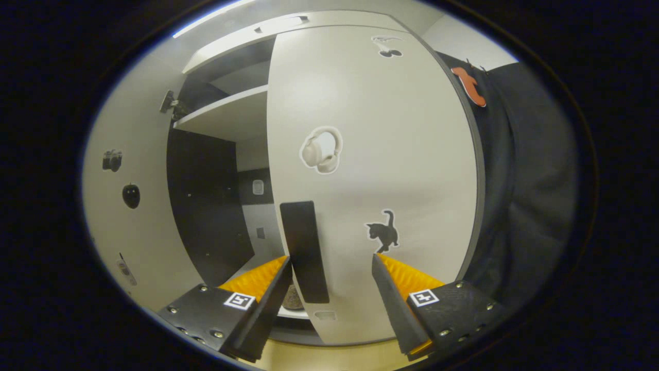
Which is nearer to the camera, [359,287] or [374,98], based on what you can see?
[374,98]

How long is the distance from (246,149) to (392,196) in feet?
1.731

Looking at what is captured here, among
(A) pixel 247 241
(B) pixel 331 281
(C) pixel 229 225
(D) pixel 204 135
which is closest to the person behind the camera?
(B) pixel 331 281

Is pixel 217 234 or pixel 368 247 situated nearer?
pixel 368 247

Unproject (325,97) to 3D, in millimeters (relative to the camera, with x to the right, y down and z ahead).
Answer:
(-5, -109, 148)

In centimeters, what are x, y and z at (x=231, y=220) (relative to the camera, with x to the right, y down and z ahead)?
(-30.8, 11.1, 44.0)

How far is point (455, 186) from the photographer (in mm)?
154

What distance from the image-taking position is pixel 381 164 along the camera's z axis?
0.155 m

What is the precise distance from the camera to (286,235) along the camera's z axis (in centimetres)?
13.1

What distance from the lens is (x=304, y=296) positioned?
0.142 m

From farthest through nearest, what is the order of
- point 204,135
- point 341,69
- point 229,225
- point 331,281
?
point 229,225 → point 204,135 → point 331,281 → point 341,69

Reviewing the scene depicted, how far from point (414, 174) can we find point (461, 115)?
121 millimetres

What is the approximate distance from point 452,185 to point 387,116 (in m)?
0.116

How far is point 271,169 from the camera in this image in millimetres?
157

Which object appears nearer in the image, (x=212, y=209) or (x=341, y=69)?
(x=341, y=69)

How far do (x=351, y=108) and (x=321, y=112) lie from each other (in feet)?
0.104

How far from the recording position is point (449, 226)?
0.526 feet

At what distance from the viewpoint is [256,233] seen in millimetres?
561

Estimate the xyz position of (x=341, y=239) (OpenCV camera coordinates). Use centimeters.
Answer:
(1.2, 6.0, 16.6)

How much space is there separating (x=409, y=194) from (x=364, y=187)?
0.162 ft

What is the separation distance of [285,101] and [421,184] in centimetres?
17.6

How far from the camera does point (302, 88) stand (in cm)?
14.7

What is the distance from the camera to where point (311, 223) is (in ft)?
0.426
